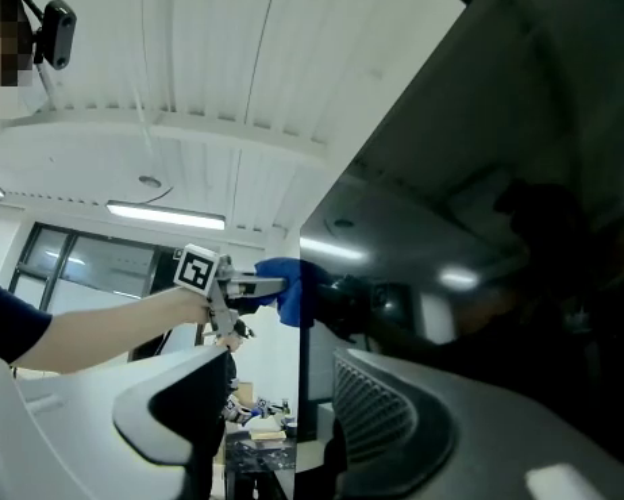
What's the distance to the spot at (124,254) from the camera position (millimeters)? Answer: ~2286 millimeters
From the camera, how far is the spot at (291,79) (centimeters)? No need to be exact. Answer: ~109 centimeters
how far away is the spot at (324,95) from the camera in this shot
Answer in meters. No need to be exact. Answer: ~1.21 meters
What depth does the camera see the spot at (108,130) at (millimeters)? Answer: ~947 millimeters
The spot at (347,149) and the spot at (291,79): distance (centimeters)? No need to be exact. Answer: ~60 centimeters
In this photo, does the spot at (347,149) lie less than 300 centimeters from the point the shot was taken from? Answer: Yes
